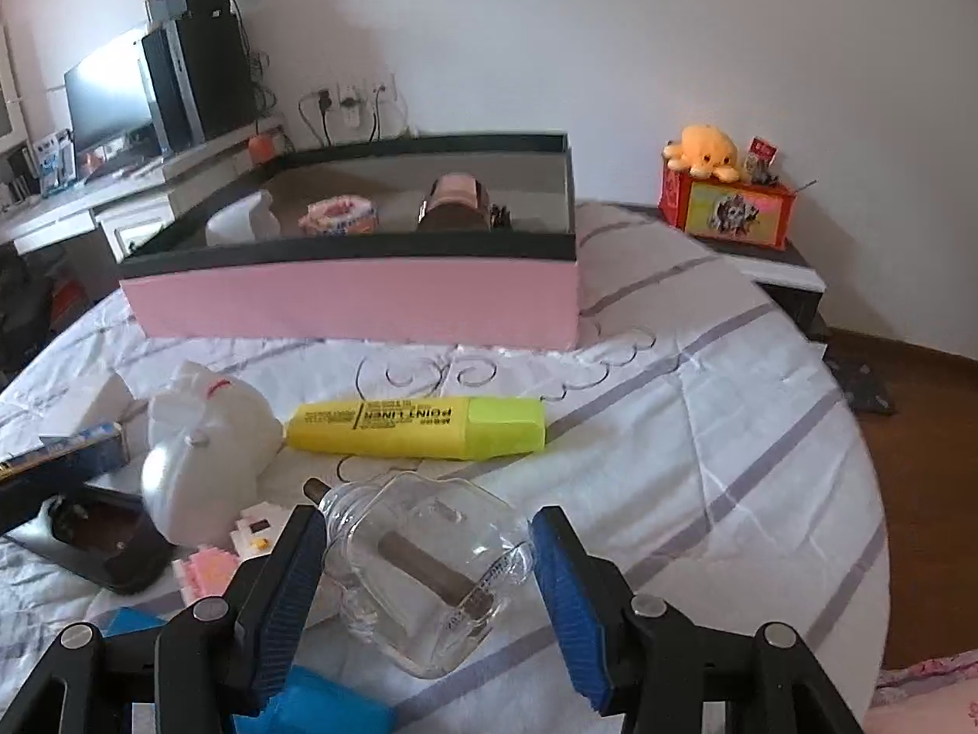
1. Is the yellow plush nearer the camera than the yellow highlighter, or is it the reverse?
Going with the yellow highlighter.
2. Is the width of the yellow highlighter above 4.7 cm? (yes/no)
No
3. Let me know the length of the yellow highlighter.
My estimate is 10.2 cm.
